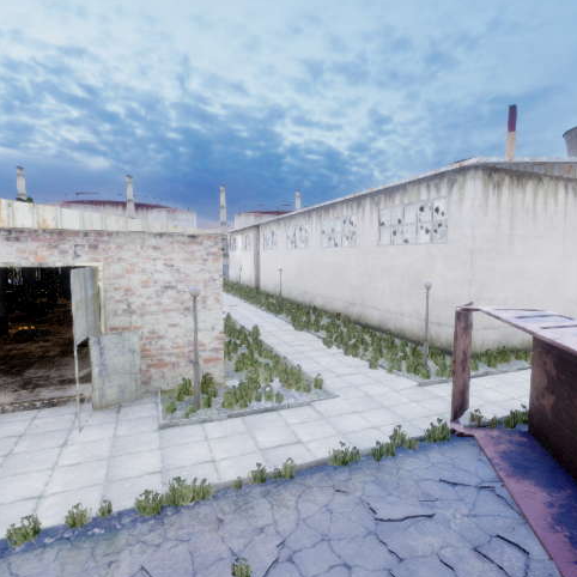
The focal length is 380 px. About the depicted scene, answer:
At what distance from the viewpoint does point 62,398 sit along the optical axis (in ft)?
39.1

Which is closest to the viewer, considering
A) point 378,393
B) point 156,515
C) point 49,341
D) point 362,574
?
point 362,574

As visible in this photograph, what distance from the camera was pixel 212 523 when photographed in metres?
6.26

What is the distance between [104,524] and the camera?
6.39m

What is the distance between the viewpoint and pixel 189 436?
9.38 metres

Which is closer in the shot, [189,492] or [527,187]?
[189,492]

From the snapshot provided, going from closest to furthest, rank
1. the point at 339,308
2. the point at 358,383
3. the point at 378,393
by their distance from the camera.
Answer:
1. the point at 378,393
2. the point at 358,383
3. the point at 339,308

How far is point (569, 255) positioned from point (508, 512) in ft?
50.5

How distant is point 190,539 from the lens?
5955 millimetres

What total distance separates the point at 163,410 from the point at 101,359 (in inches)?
84.4

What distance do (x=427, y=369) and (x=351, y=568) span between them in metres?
10.2

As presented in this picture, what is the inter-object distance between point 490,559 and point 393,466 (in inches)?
104

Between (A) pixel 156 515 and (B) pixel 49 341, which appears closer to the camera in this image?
(A) pixel 156 515

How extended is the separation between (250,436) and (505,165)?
47.3ft

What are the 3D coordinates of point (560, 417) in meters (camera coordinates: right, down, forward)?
(5.55, 2.63, 7.28)

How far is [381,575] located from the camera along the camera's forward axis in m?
5.06

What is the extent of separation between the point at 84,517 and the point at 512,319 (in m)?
8.15

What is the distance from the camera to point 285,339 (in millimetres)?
19999

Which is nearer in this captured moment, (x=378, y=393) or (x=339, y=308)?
(x=378, y=393)

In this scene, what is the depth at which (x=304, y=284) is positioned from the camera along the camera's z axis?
32293mm

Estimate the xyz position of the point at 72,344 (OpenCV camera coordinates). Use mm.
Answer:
(-10083, 2654, 19056)

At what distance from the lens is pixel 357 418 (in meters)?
10.1

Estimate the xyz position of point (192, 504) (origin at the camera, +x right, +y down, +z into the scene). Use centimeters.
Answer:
(-164, 375, 677)
